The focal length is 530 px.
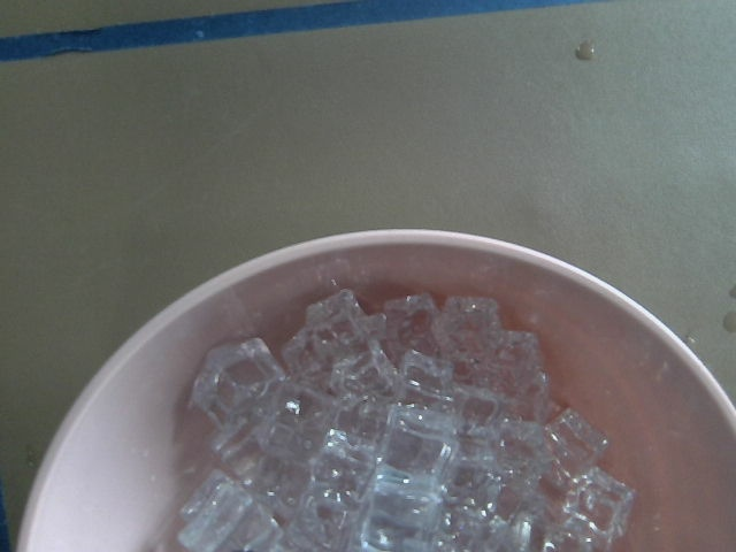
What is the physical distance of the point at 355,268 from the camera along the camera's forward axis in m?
0.161

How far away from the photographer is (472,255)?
0.145m

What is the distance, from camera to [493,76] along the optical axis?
0.745ft

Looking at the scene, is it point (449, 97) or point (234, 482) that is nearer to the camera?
point (234, 482)

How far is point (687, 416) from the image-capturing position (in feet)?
0.543

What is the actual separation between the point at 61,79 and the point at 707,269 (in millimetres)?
290

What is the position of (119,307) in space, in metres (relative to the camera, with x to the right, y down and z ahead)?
(-0.108, 0.014, 0.229)

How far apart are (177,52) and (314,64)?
0.189 ft

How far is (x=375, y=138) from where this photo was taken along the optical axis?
22.7 cm

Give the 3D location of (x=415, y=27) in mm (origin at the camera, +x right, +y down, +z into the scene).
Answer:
(20, -105, 225)

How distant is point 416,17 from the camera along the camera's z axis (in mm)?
225

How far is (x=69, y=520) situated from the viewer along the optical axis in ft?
0.482

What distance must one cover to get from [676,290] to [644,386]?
8.2 centimetres

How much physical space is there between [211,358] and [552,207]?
6.05 inches

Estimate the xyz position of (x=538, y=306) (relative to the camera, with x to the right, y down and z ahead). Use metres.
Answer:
(0.056, 0.011, 0.175)

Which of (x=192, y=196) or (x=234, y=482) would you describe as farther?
(x=192, y=196)

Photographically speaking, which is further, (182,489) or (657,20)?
(657,20)

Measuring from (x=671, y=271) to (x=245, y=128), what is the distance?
0.195 meters

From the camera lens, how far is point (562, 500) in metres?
0.196

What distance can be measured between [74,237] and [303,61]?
123 mm

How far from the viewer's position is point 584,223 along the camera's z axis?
23.2cm
